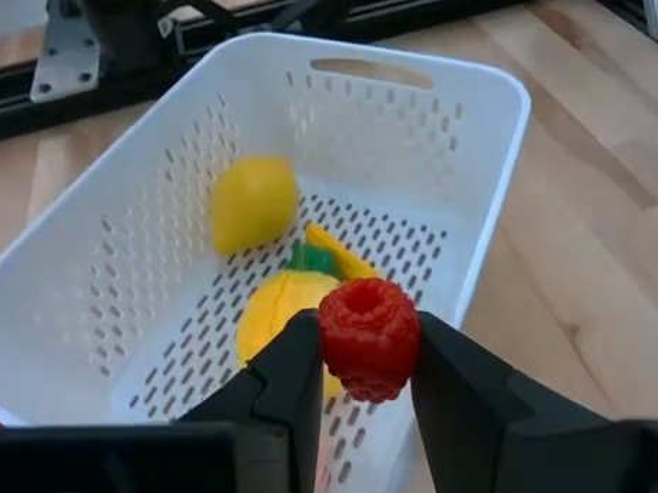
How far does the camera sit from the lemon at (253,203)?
22.9 centimeters

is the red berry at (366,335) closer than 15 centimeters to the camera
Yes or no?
yes

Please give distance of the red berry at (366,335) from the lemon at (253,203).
14.9 centimeters

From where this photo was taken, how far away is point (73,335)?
18.2 centimeters

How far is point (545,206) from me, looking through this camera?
25.6 centimeters

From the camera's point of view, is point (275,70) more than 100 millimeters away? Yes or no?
yes

